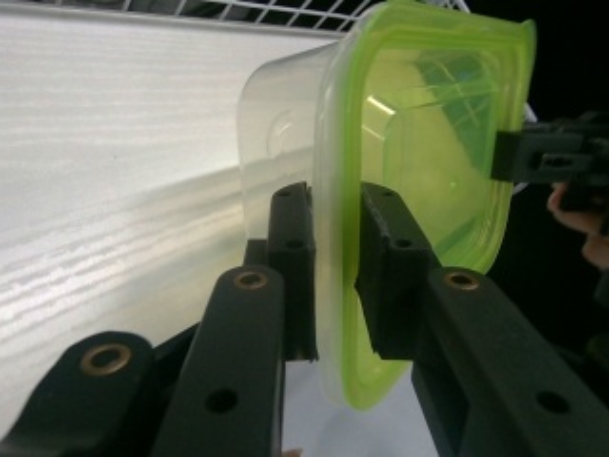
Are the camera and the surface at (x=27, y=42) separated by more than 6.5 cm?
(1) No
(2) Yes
2
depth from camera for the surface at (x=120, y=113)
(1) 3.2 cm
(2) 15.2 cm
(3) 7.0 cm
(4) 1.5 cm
2
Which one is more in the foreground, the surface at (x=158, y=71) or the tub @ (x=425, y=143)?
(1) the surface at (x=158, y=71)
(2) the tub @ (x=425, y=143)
1
